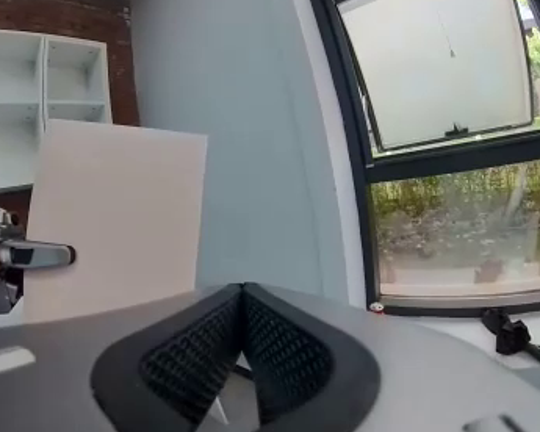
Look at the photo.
Query: How far is the surface at (x=71, y=71) from the surface at (x=392, y=187)?
Result: 1.677 m
Query: Can you tell how far the surface at (x=392, y=187) is from the camera?
Result: 0.956 m
Query: Say the depth of the surface at (x=357, y=299).
Result: 0.902 m
Query: Guess how far the surface at (x=58, y=22) is from the lens.
Result: 0.739 m
Query: Let me know the depth of the surface at (x=71, y=71).
Result: 0.833 m
Query: Estimate the distance that separates the surface at (x=226, y=265) and the surface at (x=77, y=0).
Result: 1.813 m
Query: Find the depth of the surface at (x=226, y=265).
Result: 1.128 m
Query: Depth to the surface at (x=77, y=0), please.
Result: 0.782 m
